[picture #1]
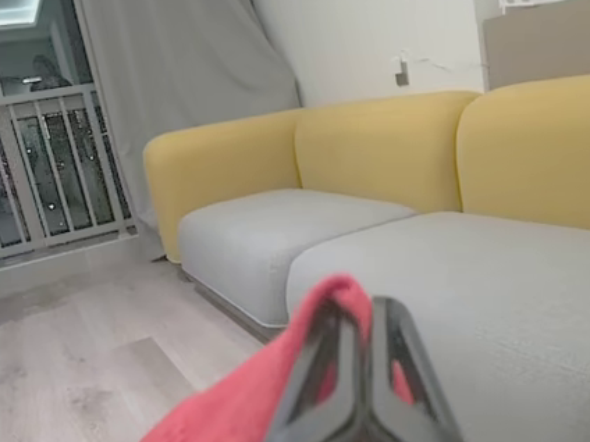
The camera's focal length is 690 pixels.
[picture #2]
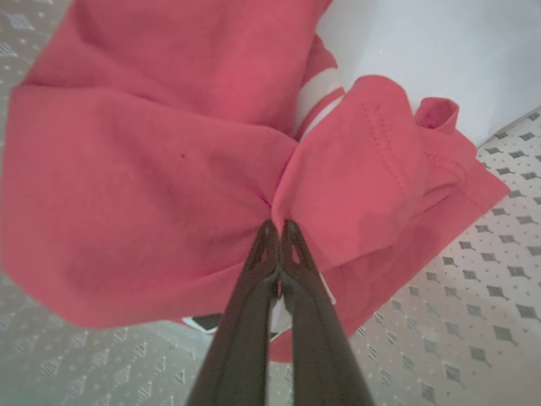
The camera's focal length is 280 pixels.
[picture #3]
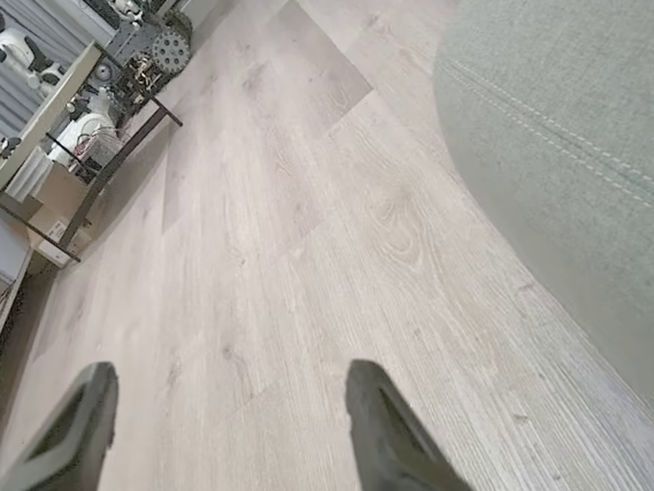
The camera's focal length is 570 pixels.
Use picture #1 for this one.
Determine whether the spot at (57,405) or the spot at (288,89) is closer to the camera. the spot at (57,405)
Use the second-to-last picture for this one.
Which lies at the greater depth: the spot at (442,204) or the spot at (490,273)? the spot at (442,204)
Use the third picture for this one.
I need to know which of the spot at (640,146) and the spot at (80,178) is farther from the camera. the spot at (80,178)
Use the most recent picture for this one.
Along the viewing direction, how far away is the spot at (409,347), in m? approx. 0.79 m
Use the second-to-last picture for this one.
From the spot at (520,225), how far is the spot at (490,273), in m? approx. 0.03 m
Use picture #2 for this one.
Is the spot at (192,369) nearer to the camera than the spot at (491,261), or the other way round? the spot at (491,261)
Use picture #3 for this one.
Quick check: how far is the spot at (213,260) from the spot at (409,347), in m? approx. 0.71 m
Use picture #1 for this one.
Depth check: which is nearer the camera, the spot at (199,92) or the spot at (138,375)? the spot at (138,375)
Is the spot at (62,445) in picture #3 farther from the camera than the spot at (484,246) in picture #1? no
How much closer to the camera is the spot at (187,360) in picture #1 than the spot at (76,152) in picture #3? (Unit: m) 0.56 m
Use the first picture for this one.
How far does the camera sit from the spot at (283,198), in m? approx. 2.63 m
